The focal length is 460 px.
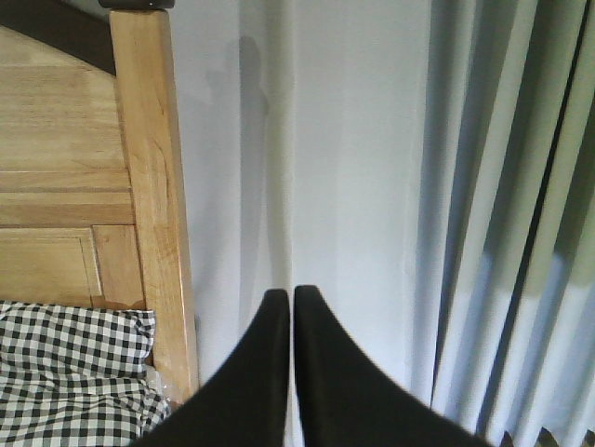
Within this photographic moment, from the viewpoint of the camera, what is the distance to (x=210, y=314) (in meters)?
0.84

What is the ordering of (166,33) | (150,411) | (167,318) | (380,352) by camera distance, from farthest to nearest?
(380,352) > (167,318) > (150,411) > (166,33)

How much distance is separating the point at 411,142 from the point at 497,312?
1.530ft

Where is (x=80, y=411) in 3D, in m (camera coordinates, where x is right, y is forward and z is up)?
(-0.267, 0.600, -0.268)

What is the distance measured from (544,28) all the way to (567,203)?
1.188ft

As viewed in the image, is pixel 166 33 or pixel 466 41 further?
pixel 466 41

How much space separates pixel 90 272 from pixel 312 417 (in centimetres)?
71.2

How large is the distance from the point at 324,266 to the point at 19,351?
484 mm

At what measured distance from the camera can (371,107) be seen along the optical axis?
74.5 cm

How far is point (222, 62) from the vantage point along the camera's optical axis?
738 millimetres

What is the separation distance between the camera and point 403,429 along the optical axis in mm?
61

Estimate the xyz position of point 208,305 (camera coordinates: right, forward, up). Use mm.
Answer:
(-143, 839, -187)

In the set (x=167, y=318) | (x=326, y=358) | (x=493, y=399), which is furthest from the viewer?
(x=493, y=399)

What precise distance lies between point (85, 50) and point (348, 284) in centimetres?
55.4

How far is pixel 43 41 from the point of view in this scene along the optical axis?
594mm

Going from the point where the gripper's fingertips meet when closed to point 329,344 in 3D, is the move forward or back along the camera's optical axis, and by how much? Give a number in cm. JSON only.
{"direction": "back", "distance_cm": 3.3}

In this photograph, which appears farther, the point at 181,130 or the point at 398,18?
the point at 181,130

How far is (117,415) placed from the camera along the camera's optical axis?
60.4 cm

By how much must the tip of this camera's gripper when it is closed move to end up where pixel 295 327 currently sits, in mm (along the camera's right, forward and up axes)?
(1, -22, 4)

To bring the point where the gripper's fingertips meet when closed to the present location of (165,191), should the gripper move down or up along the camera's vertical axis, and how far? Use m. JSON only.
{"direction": "up", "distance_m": 0.047}

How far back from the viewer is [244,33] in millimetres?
719

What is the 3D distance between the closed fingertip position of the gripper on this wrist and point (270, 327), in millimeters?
27

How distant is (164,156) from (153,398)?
36.6 centimetres

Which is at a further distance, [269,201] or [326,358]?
[269,201]

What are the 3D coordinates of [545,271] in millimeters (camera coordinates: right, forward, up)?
(514, 926, -136)

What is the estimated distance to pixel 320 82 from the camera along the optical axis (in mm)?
730

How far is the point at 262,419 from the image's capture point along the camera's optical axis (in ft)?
0.21
